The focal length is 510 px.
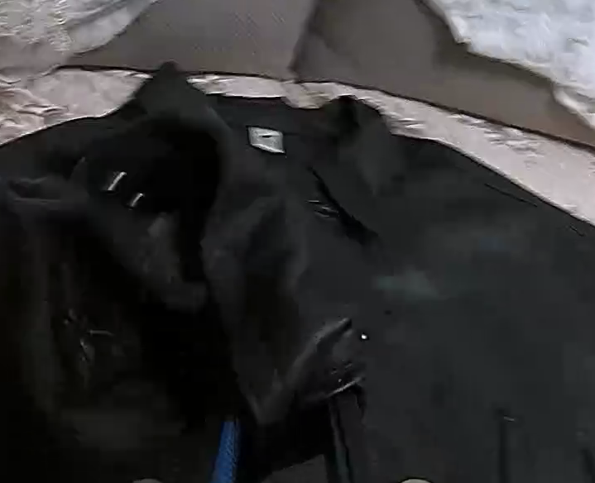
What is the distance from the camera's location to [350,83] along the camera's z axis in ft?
1.446

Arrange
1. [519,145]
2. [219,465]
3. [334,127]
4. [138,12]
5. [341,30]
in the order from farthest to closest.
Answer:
1. [519,145]
2. [341,30]
3. [334,127]
4. [138,12]
5. [219,465]

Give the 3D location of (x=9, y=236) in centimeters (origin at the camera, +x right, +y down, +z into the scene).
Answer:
(-13.2, -0.3, 20.6)

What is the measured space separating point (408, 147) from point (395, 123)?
1.84 inches

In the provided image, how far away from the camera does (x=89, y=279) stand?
0.191 meters

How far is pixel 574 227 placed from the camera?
1.249ft

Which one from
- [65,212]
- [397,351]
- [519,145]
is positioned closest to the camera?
[65,212]

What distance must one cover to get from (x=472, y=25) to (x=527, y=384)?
0.945 feet

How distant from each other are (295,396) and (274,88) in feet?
1.125

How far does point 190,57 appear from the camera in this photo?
0.350 meters

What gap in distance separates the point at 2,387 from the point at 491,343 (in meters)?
0.261

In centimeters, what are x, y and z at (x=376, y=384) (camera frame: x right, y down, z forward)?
(3.9, 7.0, 24.2)

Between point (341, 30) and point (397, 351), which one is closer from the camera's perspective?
point (397, 351)

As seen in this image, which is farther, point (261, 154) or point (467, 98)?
point (467, 98)

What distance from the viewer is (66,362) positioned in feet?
0.539

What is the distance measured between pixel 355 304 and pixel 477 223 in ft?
0.437

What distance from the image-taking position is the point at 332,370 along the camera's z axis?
112mm

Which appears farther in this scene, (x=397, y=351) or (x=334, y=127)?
(x=334, y=127)

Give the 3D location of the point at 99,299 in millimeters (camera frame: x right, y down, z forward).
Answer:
(-76, 22, 185)

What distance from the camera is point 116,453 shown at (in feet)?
0.504

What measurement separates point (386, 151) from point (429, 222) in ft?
0.201

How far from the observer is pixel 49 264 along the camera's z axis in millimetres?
194

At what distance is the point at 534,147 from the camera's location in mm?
479
